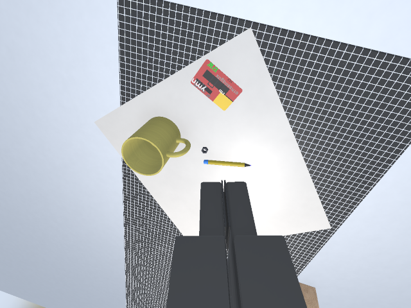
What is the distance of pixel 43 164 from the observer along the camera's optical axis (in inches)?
69.60

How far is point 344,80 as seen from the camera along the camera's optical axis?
353mm

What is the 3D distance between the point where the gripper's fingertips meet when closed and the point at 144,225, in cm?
59.9

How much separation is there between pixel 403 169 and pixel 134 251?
1.37 m

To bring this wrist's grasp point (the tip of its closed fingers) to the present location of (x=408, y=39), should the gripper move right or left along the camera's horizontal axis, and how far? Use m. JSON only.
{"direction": "right", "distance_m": 0.799}

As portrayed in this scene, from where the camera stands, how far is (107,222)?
6.529 ft

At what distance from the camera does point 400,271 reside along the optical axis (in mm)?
1508

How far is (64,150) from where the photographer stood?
162.9cm

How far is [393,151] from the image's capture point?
0.39 meters

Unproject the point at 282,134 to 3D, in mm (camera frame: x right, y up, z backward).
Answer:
(152, 37, -424)

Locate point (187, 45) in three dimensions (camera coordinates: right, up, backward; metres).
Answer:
(-0.032, 0.191, -0.379)

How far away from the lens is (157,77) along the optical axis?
0.42m

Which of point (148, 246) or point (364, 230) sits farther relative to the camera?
point (364, 230)

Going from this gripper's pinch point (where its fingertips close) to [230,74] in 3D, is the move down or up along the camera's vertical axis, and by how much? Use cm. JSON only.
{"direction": "up", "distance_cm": 16.9}

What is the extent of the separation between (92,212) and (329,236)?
198.3cm

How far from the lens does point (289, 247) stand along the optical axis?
1.920ft

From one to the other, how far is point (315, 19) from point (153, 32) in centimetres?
82.8

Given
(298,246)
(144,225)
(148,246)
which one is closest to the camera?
(298,246)

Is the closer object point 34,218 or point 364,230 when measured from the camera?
point 364,230

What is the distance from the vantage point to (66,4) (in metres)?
1.09

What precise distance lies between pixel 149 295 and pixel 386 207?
1384 millimetres

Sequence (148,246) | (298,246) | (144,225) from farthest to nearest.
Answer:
(148,246) > (144,225) > (298,246)

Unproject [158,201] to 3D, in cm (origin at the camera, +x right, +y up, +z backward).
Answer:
(-13.2, -13.4, -60.5)

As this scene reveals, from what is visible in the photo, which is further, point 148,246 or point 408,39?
point 408,39

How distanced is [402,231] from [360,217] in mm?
261

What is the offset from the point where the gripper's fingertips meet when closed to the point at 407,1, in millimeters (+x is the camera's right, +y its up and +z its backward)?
(745, 597, -663)

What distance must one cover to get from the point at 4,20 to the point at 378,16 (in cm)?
184.4
